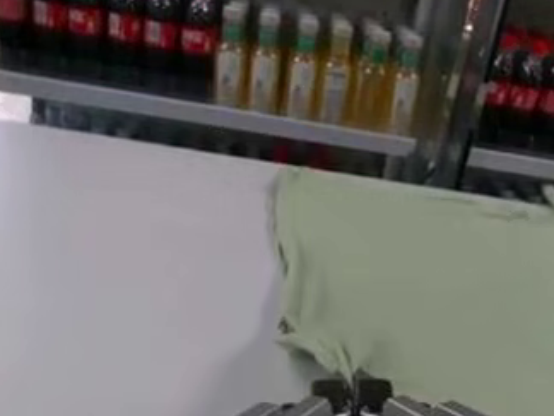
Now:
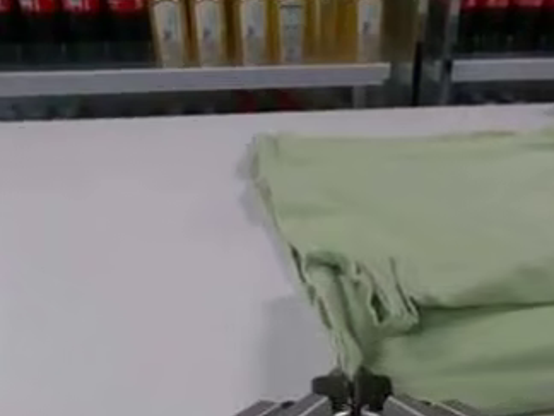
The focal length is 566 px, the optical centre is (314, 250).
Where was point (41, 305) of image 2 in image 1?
[54, 256]
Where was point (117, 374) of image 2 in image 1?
[91, 309]
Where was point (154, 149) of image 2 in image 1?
[175, 168]
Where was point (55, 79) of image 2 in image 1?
[123, 98]
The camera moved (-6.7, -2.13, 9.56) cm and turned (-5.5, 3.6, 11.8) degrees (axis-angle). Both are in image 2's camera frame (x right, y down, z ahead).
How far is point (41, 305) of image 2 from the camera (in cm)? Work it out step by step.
In image 1: (54, 256)
Lens distortion: small
Corrected for the turn = (54, 256) rotated by (5.5, -3.6, -11.8) degrees = (11, 260)
Shift in y = 260 - 305 = -45 px
Pixels from centre = 260 - 250 = 10 px
Depth = (focal length · move down - pixels from centre · move ahead) / shift = (566 · (-2.13) - 10 · 9.56) / (-45) = (-1205.58 - 95.6) / (-45) = -1301.18 / (-45) = 28.9 cm
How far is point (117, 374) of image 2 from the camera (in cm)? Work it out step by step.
In image 1: (91, 309)
Lens distortion: small
Corrected for the turn = (91, 309) rotated by (5.5, -3.6, -11.8) degrees = (63, 304)
Shift in y = 304 - 374 = -70 px
Pixels from centre = 304 - 250 = 54 px
Depth = (focal length · move down - pixels from centre · move ahead) / shift = (566 · (-2.13) - 54 · 9.56) / (-70) = (-1205.58 - 516.24) / (-70) = -1721.82 / (-70) = 24.6 cm
